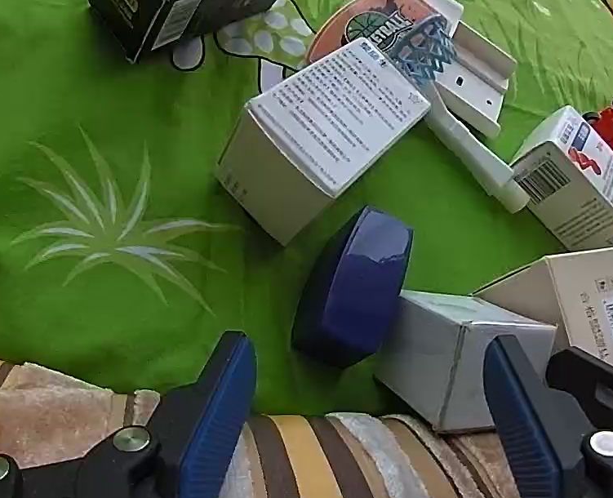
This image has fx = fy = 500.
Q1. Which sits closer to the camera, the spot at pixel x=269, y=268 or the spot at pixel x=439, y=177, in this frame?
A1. The spot at pixel x=269, y=268.

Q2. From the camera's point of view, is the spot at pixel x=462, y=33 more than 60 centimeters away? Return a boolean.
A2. false

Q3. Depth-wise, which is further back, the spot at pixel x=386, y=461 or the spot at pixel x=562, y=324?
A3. My answer is the spot at pixel x=562, y=324.

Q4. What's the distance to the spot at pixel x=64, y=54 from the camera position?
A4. I'd say 16.4 centimeters.

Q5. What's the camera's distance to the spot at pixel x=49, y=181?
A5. About 14.8 centimeters.

